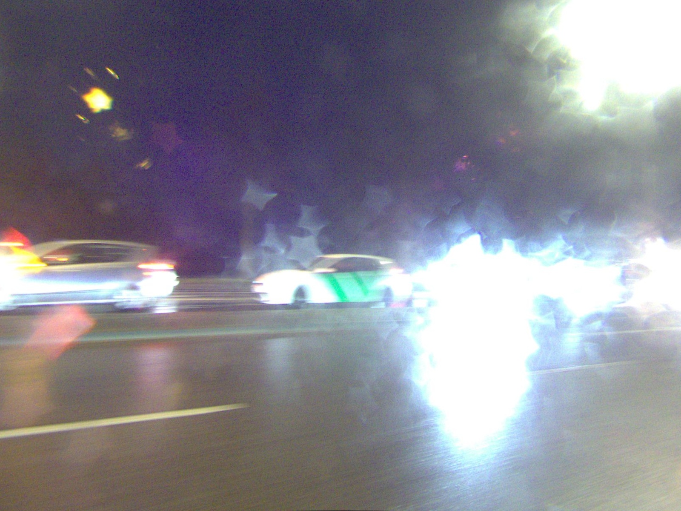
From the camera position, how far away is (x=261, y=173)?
870 inches

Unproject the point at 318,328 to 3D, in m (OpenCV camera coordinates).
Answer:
(-0.42, 1.32, 7.92)

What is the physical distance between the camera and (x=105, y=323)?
22.6 ft

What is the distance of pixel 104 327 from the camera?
22.1 feet

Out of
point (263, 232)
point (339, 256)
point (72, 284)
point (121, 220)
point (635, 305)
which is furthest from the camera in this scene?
point (263, 232)

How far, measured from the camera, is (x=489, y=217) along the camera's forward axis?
43803 millimetres

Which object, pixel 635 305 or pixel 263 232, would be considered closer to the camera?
pixel 635 305

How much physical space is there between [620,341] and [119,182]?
35.2 m

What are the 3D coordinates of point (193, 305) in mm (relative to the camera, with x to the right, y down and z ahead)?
(-3627, 1169, 10313)

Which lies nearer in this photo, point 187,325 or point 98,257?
point 187,325

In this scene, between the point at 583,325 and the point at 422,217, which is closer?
the point at 583,325

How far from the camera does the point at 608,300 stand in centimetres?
1341

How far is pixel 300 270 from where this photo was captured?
10.8 metres

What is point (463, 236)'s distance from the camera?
38.2 metres

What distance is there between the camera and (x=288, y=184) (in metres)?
24.0

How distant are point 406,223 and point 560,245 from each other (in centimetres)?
3932

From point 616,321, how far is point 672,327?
1.06 meters

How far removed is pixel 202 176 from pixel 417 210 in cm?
1442

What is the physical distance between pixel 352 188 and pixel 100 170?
20.5 meters

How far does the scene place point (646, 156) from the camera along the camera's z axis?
529 inches

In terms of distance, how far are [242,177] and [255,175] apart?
90 centimetres

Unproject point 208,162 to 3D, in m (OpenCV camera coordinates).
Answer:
(-7.08, -4.83, 22.59)

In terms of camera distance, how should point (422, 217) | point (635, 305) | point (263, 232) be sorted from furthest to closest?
point (263, 232)
point (422, 217)
point (635, 305)
